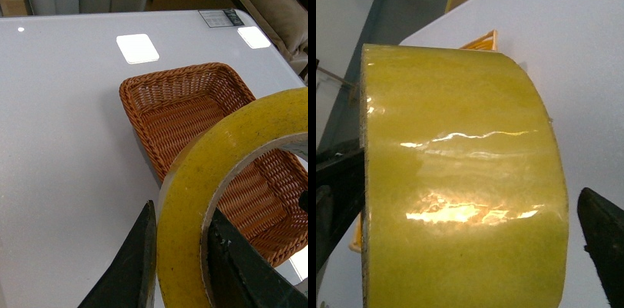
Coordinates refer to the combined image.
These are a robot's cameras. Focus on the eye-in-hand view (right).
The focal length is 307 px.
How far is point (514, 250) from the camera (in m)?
0.08
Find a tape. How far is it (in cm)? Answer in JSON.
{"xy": [453, 177], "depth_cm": 8.2}
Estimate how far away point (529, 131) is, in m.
0.09
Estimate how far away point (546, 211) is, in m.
0.08
